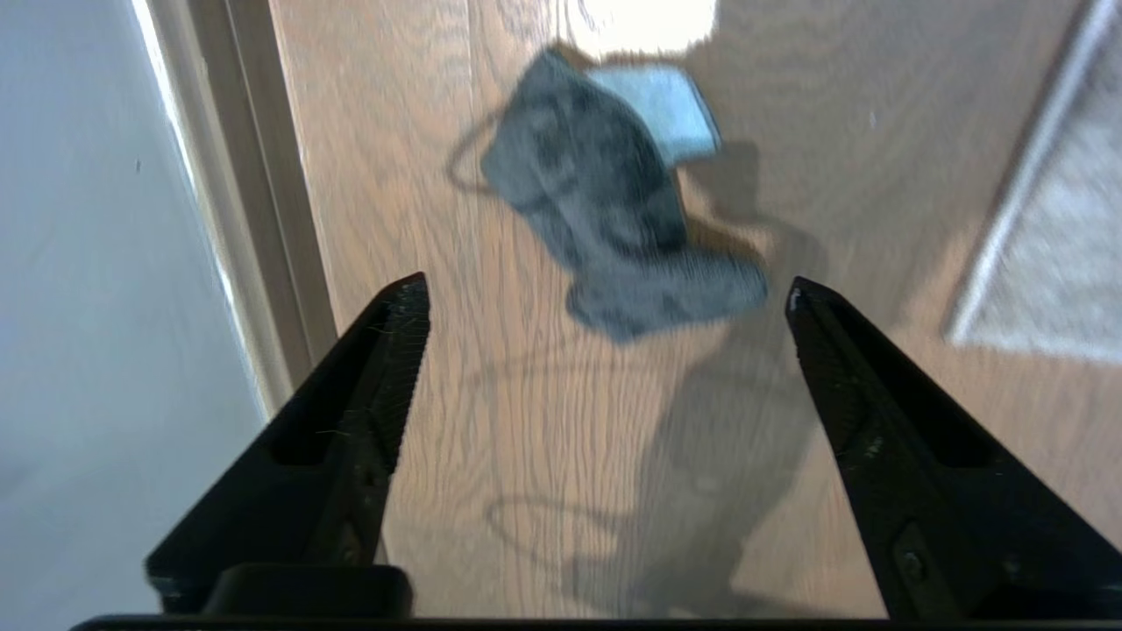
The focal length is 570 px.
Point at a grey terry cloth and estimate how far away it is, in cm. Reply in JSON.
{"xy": [574, 169], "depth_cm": 27.9}
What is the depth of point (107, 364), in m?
0.267
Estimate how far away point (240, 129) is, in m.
0.310
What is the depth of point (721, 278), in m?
0.308
